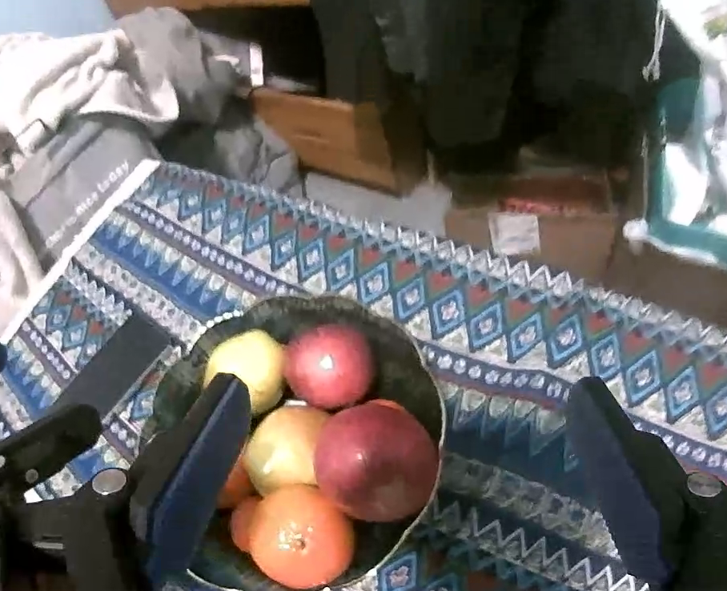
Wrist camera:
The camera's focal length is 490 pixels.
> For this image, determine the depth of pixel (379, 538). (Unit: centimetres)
27.8cm
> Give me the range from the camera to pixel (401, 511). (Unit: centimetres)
26.9cm
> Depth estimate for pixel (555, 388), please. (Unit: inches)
12.8in
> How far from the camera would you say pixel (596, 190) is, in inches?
27.7in
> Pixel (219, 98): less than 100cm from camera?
yes
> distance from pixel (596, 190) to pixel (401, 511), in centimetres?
62.6cm
